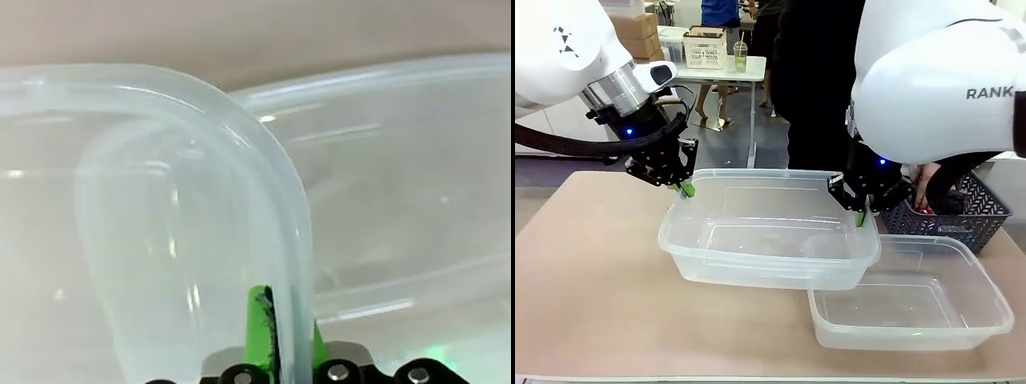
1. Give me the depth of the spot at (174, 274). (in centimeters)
32.8 centimetres.
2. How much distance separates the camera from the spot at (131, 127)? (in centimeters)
29.8 centimetres.
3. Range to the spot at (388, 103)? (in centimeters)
31.7 centimetres.
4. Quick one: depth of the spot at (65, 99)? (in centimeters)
29.7 centimetres.
